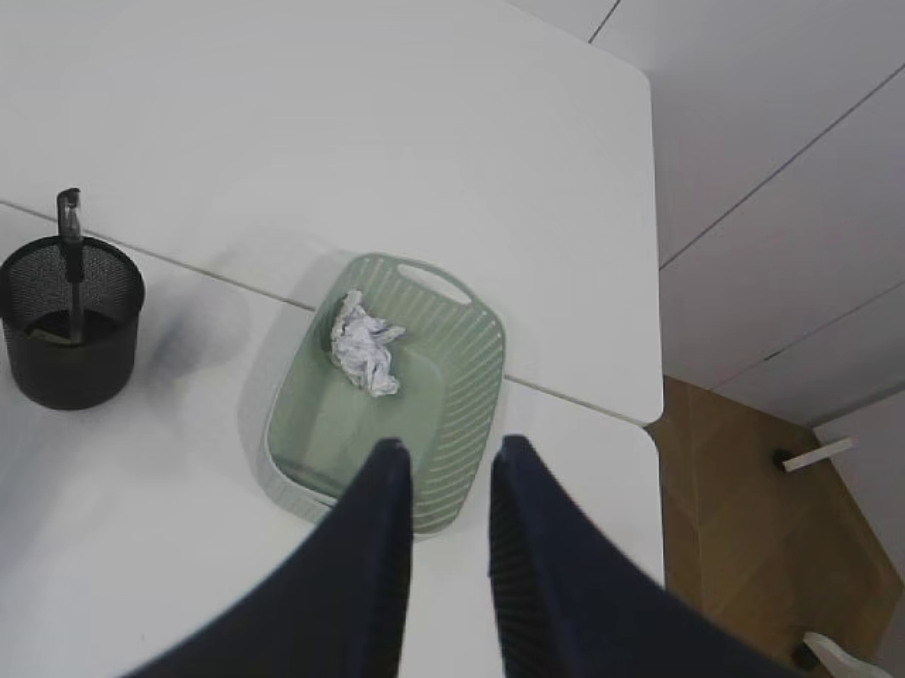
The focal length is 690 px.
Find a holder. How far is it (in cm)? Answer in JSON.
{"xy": [69, 318], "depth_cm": 51.5}
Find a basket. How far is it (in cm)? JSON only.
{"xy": [389, 397], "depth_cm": 60.4}
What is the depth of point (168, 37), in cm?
70.7
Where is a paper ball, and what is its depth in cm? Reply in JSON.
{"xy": [365, 346], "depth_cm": 55.8}
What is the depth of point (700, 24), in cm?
97.4
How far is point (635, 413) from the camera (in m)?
0.708
